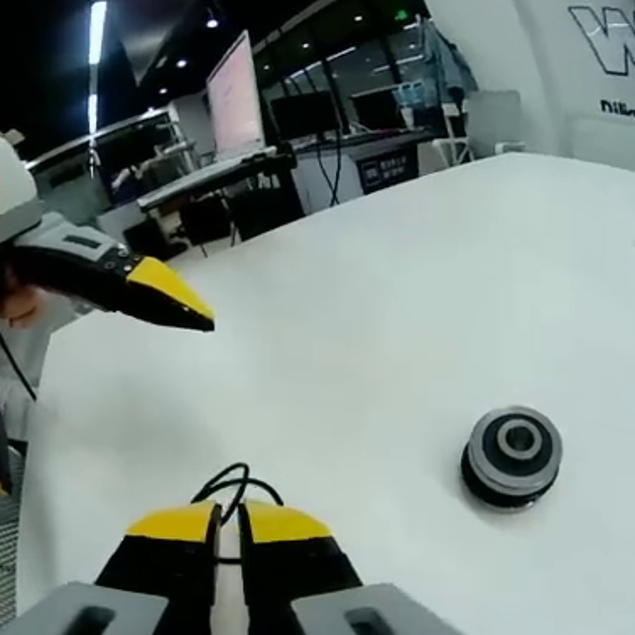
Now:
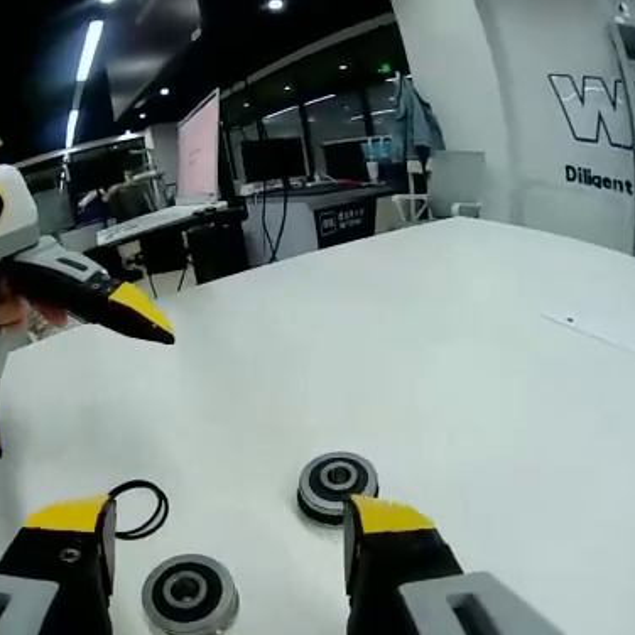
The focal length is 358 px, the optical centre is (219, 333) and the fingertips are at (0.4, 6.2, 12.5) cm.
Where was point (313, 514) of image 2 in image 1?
[484, 492]
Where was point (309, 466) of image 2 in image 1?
[480, 426]
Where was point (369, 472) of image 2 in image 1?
[551, 434]
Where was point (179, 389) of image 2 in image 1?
[239, 362]
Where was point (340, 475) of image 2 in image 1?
[520, 438]
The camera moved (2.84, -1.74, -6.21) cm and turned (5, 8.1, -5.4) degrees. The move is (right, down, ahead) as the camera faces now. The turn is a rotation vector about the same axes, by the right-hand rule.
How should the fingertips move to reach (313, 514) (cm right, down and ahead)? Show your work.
Same point in image 1: (484, 492)
Lens distortion: too large to triangulate
Estimated depth ≈ 16.0 cm
Right of the camera ≈ 4.8 cm
Down from the camera ≈ 9.2 cm
Offset = (right, down, depth) − fingertips = (4.8, 9.2, 16.0) − (0.4, 6.2, 12.5) = (4.4, 3.0, 3.5) cm
Is that point where the fingertips would close? no
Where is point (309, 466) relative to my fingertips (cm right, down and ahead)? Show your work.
Same point in image 1: (480, 426)
Lens distortion: too large to triangulate
Estimated depth ≈ 18.0 cm
Right of the camera ≈ 4.9 cm
Down from the camera ≈ 7.3 cm
Offset = (right, down, depth) − fingertips = (4.9, 7.3, 18.0) − (0.4, 6.2, 12.5) = (4.5, 1.1, 5.5) cm
Is that point where the fingertips would close? no
